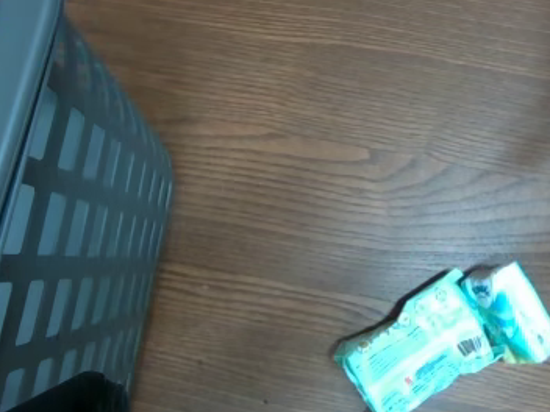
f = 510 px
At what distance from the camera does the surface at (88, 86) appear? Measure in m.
around 0.232m
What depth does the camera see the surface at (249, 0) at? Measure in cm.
around 45.2cm
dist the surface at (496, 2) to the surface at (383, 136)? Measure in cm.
around 15.8cm
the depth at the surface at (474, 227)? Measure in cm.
around 40.1cm
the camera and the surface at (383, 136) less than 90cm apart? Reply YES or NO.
YES
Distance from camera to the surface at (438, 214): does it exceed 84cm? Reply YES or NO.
NO
